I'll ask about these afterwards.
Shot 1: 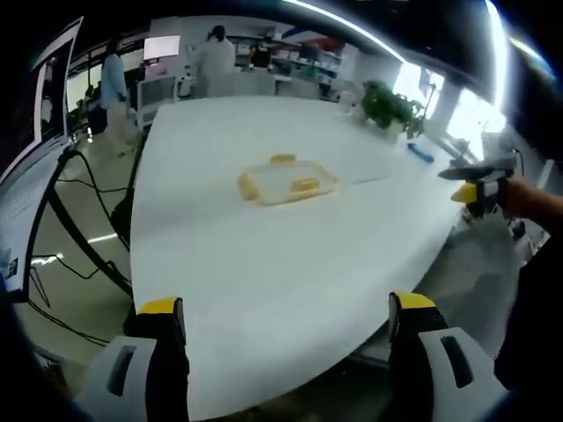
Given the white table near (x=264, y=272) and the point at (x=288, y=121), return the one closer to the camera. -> The white table near (x=264, y=272).
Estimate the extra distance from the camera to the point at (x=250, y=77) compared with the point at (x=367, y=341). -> 757mm.
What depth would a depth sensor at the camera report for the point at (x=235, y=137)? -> 516mm.
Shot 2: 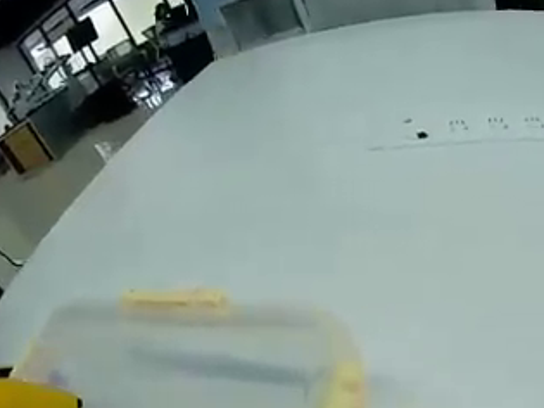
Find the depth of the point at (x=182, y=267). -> 295mm.
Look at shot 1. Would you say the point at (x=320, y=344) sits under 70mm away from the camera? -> No.
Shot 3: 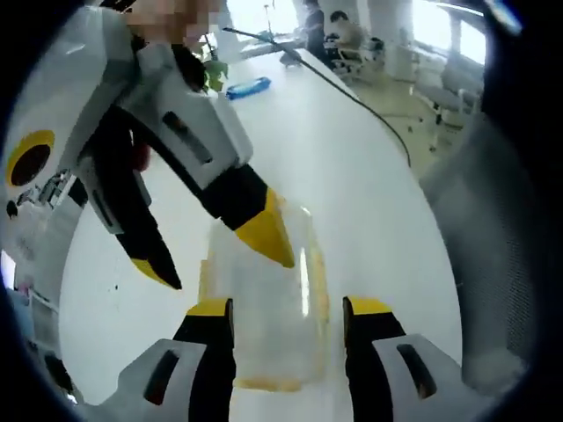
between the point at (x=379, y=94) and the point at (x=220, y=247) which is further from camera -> The point at (x=379, y=94).
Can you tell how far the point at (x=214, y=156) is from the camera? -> 66mm.
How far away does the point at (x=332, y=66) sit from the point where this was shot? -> 2128mm.
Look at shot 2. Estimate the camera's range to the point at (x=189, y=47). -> 3616mm.
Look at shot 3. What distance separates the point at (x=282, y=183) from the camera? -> 312mm.
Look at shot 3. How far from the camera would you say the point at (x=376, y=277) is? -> 203mm.
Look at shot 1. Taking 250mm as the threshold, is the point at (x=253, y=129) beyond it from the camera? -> Yes.
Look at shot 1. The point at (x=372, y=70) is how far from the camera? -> 4039mm.
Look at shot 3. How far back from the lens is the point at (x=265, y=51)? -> 1702mm.
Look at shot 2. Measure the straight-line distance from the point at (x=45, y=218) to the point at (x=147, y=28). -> 3023mm.
